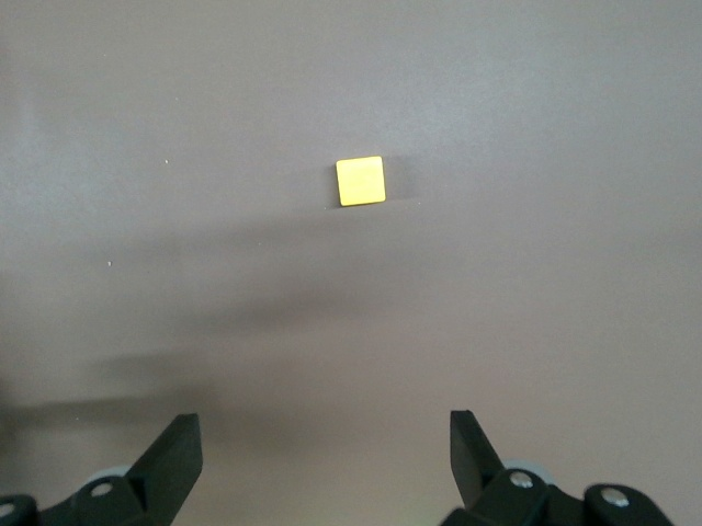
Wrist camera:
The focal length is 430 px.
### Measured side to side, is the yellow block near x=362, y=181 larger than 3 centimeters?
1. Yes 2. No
1. Yes

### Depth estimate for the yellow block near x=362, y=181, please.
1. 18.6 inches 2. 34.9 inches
1. 18.6 inches

